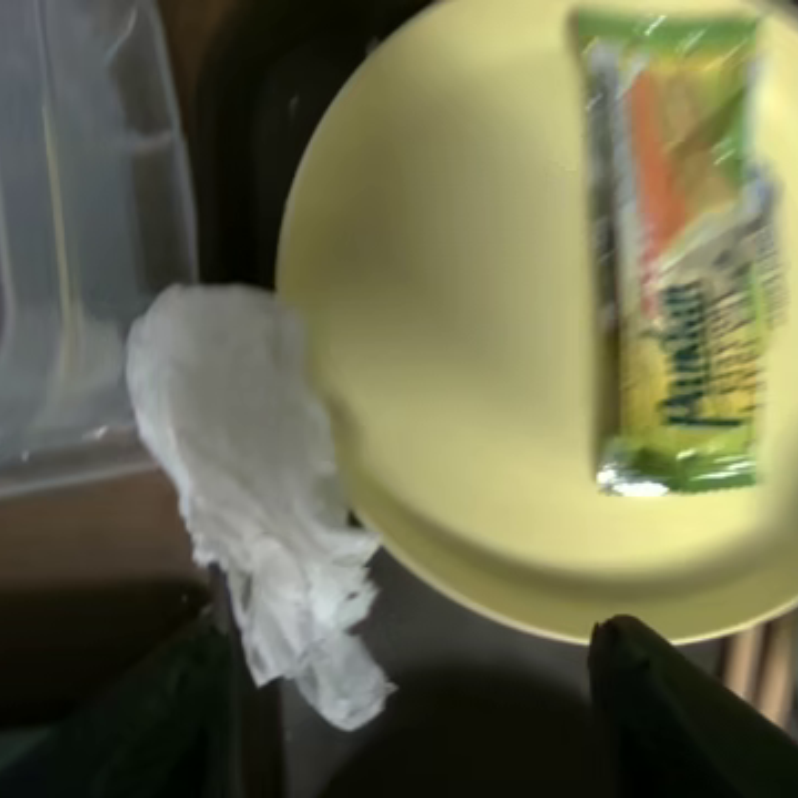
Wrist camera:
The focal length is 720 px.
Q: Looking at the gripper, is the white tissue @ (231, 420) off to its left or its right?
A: Left
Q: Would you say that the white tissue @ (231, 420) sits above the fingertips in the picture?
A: Yes
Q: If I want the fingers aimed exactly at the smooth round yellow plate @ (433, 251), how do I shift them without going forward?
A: Right: 0.01 m, up: 0.02 m
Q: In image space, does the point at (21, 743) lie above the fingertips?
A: No
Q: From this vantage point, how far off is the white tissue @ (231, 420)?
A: 0.16 m
